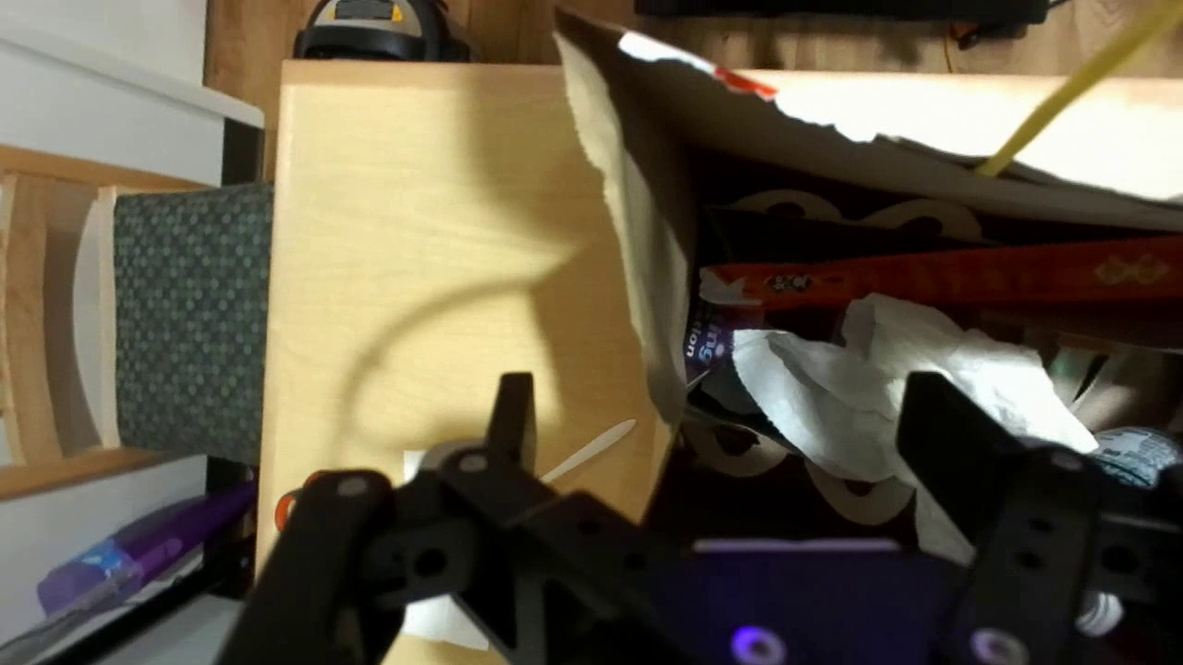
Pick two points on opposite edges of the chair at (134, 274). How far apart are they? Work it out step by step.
True size ≈ 47.0 cm
Opposite edges: (134, 171), (134, 466)
Size in pixels = 466 - 171 = 295 px
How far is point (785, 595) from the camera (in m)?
0.09
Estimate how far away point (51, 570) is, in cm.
110.2
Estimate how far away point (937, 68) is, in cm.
119.3
